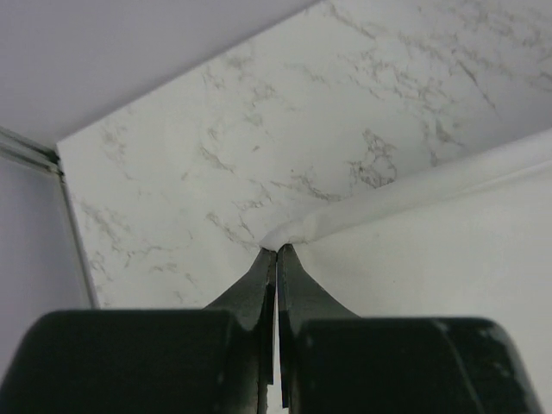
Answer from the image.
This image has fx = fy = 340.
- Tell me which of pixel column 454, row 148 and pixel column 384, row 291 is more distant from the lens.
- pixel column 454, row 148
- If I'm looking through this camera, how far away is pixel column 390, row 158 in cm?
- 43.4 centimeters
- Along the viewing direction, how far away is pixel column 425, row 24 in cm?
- 46.6 centimeters
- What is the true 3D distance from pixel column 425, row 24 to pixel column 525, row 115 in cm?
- 18.1 centimeters
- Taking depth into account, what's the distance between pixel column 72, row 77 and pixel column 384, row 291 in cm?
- 48.4 centimeters
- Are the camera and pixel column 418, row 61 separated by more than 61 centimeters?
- no
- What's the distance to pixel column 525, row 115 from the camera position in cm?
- 41.3 centimeters
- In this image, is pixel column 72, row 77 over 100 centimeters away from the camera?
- no
